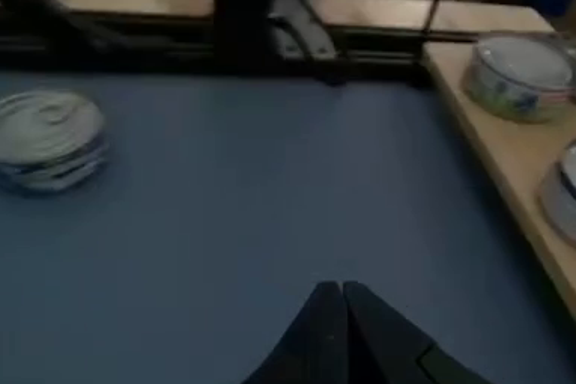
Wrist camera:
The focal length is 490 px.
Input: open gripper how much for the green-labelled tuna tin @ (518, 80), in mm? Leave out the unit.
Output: 76
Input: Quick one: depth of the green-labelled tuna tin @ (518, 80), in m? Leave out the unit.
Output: 0.361
